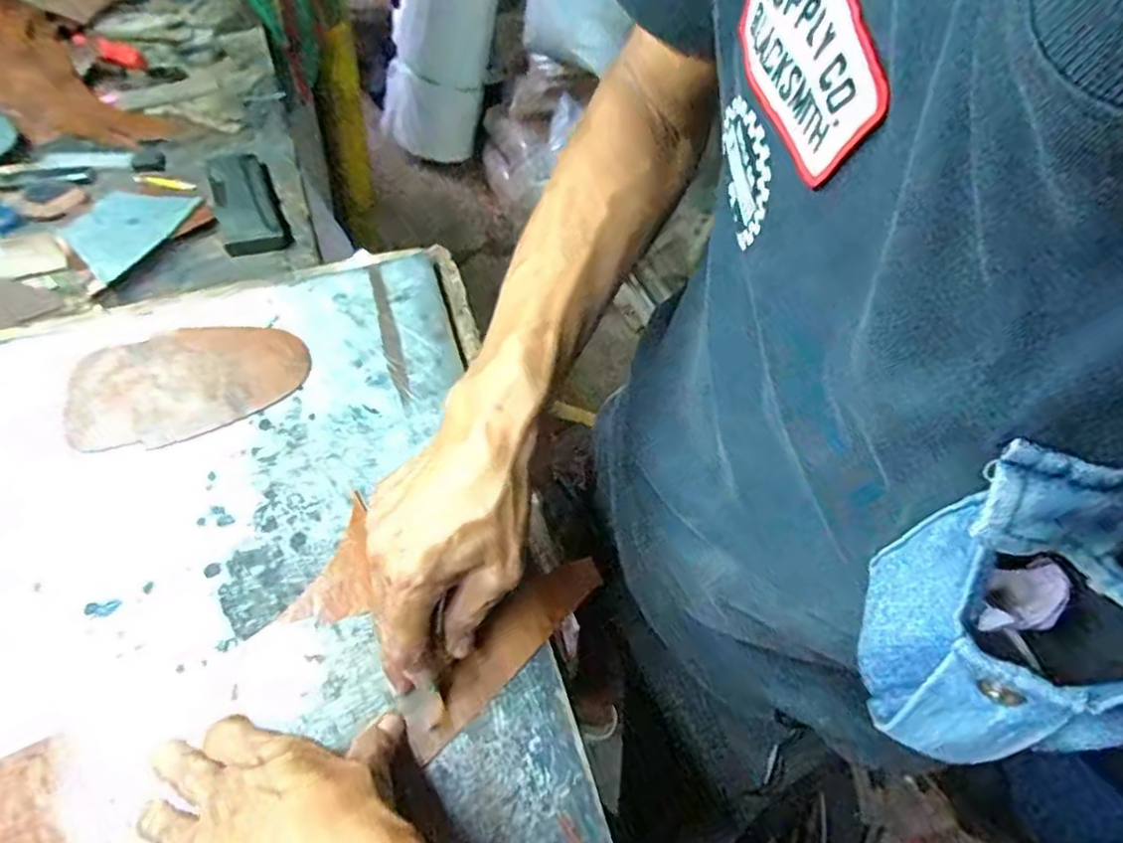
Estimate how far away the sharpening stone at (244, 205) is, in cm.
63.6
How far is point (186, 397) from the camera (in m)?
0.469
